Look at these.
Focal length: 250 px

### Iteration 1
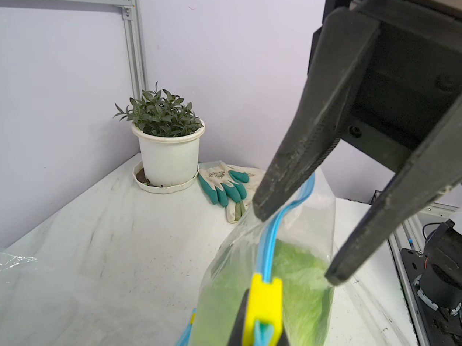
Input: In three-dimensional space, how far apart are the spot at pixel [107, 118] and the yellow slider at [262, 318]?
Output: 28 inches
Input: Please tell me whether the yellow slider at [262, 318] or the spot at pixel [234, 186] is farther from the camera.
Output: The spot at pixel [234, 186]
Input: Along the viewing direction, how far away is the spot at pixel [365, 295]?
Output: 17 inches
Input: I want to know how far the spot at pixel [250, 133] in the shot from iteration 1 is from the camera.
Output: 28 inches

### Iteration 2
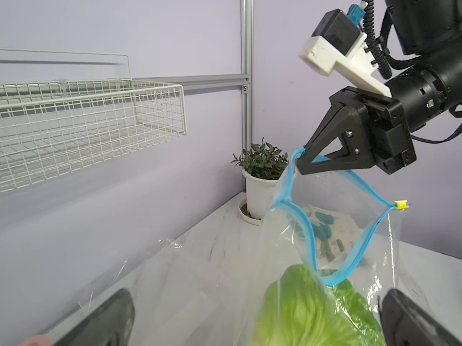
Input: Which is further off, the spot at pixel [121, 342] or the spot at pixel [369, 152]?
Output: The spot at pixel [369, 152]

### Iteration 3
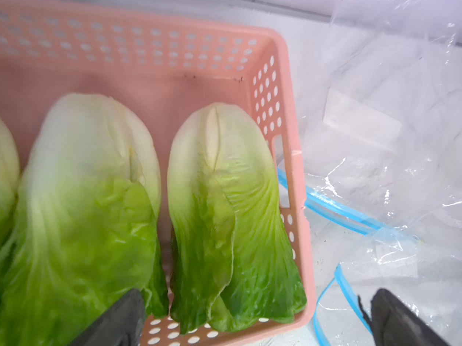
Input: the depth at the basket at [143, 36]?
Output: 9 inches
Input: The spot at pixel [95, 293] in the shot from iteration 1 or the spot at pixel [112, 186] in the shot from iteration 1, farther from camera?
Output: The spot at pixel [112, 186] in the shot from iteration 1
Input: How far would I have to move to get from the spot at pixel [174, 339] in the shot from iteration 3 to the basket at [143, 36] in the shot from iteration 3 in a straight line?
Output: 9 inches
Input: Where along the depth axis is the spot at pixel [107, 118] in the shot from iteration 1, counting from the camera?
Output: 27 inches
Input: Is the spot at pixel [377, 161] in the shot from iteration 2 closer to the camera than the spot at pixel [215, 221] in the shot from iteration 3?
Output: No
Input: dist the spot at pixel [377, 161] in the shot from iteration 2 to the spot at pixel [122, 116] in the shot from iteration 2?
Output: 18 inches
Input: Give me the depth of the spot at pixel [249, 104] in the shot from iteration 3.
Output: 12 inches
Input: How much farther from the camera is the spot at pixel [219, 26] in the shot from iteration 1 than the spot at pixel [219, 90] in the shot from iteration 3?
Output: 13 inches
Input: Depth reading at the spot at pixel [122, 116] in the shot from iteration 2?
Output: 21 inches
